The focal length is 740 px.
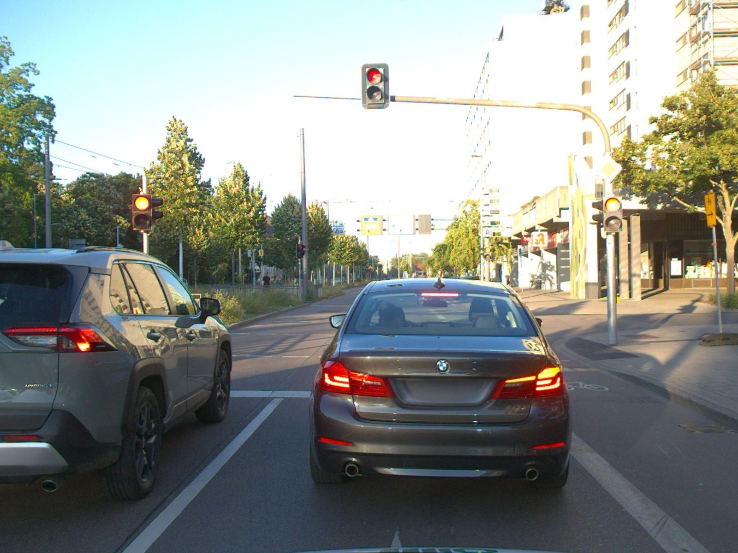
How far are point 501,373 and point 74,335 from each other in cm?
250

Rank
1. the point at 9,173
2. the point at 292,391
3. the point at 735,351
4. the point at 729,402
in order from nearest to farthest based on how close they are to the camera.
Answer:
the point at 729,402 → the point at 292,391 → the point at 735,351 → the point at 9,173

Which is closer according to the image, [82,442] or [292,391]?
[82,442]

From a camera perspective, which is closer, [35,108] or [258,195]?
[258,195]

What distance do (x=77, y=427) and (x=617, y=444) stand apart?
464cm

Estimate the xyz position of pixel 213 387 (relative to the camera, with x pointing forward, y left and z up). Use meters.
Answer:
(7.32, 1.51, -1.03)

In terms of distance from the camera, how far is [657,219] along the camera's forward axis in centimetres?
4883

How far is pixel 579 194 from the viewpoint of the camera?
42672mm

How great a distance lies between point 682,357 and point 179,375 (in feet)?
32.3

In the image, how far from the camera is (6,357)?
4262 mm

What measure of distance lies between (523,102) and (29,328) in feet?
44.9

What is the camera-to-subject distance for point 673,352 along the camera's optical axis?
1379cm

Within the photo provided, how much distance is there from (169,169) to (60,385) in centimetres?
2246

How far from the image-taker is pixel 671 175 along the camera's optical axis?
3119cm

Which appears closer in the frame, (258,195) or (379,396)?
(379,396)

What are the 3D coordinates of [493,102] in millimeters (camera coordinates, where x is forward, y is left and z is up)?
(16477, -2782, 3686)

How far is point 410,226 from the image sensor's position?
75.0 metres

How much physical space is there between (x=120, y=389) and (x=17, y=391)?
0.59 m

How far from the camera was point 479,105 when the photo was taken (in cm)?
1654

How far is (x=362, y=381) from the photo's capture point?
4523mm

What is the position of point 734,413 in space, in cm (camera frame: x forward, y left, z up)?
(776, -388, -139)

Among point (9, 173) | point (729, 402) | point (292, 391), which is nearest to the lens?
point (729, 402)

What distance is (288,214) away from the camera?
51.9 metres
